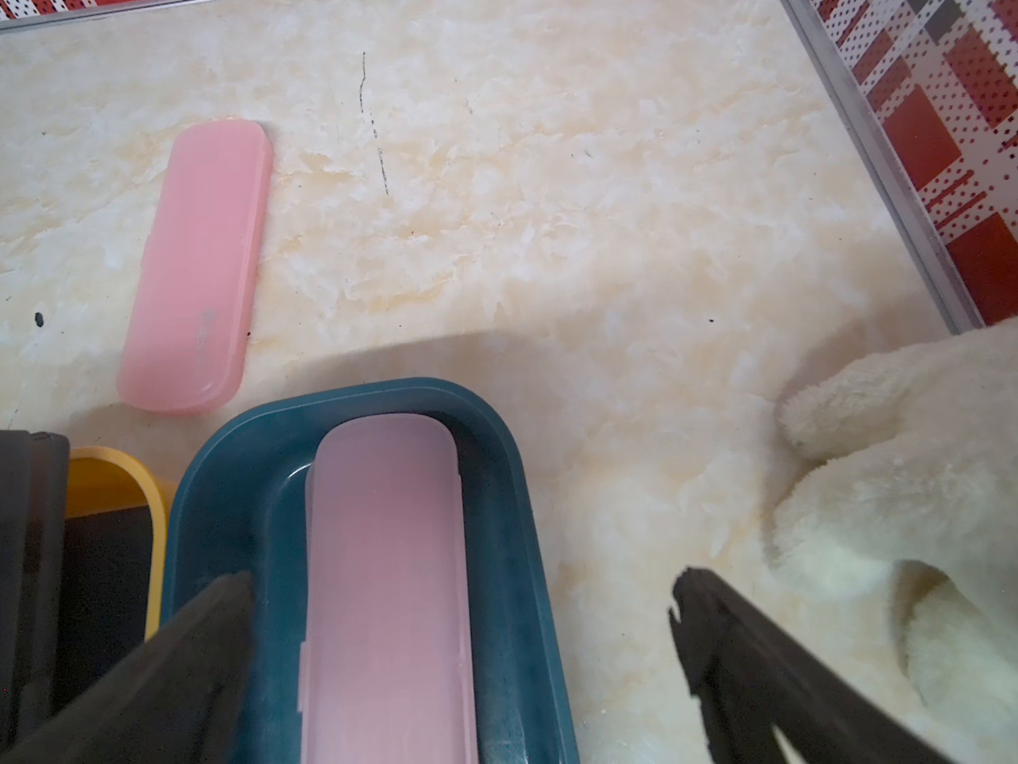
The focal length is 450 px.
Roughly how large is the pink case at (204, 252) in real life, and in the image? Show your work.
Actual size: about 22.8 cm
Endpoints: (171, 413), (233, 119)
Size in pixels = sqrt((233 - 171)^2 + (413 - 119)^2) = 300 px
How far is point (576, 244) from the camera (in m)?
0.327
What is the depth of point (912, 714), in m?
0.224
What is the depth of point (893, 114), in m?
0.356
